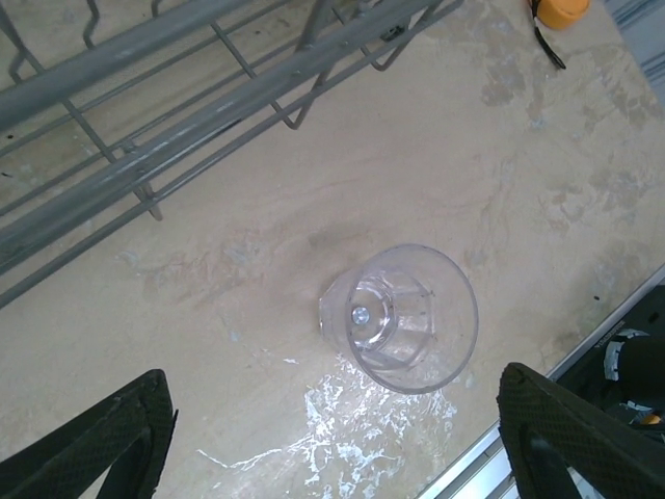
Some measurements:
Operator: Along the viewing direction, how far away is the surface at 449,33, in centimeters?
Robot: Maybe 37.9 cm.
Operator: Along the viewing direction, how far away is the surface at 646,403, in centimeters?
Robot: Maybe 34.2 cm.
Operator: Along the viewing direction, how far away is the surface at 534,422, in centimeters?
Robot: Maybe 8.3 cm.
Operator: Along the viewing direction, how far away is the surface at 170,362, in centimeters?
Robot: Maybe 27.0 cm.
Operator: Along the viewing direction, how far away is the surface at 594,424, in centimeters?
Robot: Maybe 6.9 cm.
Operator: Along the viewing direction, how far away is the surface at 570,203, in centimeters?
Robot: Maybe 39.4 cm.
